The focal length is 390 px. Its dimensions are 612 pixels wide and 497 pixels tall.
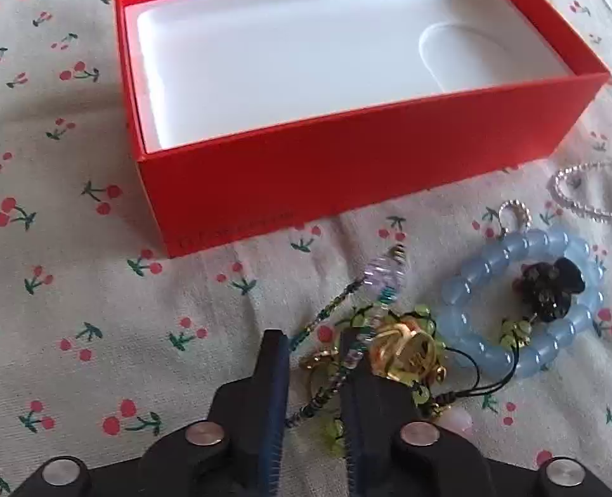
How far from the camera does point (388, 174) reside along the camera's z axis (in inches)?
6.43

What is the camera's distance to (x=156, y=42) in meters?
0.155

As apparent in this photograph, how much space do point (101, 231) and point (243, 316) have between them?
6.0cm

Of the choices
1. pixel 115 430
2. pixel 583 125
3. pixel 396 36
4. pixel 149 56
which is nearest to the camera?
pixel 115 430

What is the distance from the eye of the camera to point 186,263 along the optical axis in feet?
0.520

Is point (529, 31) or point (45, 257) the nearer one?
point (45, 257)

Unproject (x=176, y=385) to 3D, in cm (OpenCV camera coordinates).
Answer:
(-4.1, 4.4, 14.1)

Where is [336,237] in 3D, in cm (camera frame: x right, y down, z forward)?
(1.1, -0.4, 17.2)

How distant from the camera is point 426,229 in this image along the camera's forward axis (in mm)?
176

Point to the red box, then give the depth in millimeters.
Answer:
[357,163], 149 millimeters

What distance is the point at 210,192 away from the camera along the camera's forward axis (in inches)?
5.25

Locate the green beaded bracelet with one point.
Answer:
(352, 314)

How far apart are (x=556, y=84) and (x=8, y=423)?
0.225 m

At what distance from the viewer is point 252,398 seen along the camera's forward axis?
9.1cm

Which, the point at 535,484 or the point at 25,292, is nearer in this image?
the point at 535,484

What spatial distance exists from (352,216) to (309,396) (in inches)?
2.73

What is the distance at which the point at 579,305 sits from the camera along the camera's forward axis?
0.542ft

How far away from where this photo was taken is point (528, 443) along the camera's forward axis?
14.0 centimetres

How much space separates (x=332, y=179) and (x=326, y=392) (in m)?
0.069
